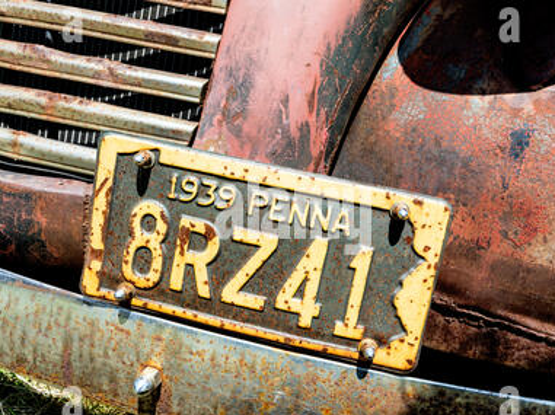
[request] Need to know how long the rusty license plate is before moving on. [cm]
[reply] Around 30.3 cm, longest side.
